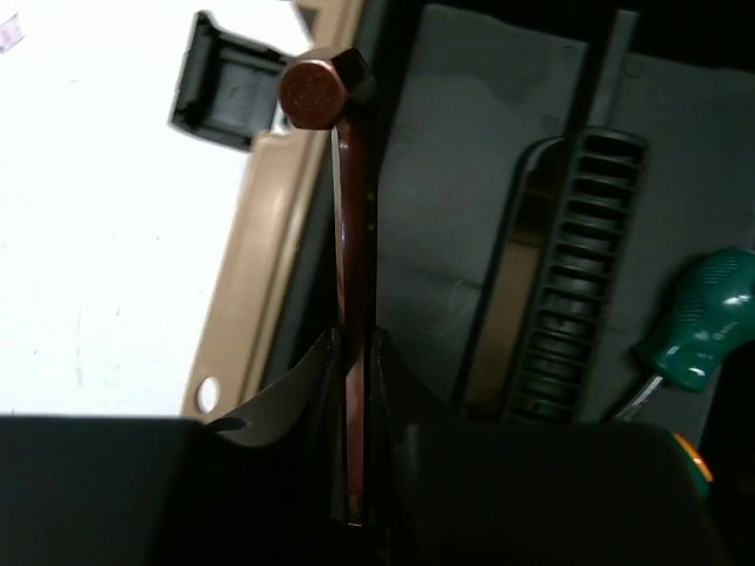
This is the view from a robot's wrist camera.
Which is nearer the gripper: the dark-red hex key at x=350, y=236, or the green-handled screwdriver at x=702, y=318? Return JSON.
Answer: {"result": "dark-red hex key"}
